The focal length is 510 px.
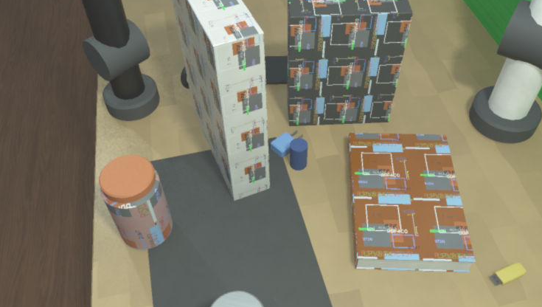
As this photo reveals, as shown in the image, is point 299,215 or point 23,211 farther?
point 23,211

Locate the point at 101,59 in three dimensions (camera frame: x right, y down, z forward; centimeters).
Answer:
(-25.4, -14.1, 76.3)

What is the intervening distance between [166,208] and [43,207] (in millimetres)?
1333

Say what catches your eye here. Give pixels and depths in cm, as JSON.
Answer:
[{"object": "box", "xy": [226, 79], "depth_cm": 57.5}, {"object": "plug", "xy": [508, 274], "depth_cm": 65.9}, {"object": "book", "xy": [406, 204], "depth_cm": 70.8}, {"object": "charger", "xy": [283, 144], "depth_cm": 80.0}]

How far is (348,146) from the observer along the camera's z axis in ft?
2.625

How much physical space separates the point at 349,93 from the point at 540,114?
1.019 feet

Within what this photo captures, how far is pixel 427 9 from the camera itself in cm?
105.5

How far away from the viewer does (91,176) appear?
191.3 centimetres

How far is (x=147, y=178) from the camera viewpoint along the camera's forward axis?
24.57 inches

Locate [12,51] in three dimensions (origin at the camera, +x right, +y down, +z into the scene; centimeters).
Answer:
(-121.9, -48.1, 240.6)

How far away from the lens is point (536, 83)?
741mm

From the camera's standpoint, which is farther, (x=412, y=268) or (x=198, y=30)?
(x=412, y=268)

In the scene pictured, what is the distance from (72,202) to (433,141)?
4.738 ft

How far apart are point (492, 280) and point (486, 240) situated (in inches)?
2.49

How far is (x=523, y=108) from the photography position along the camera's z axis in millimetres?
780

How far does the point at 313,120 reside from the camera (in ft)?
2.753

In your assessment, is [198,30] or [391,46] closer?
[198,30]

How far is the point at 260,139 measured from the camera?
67.4 cm
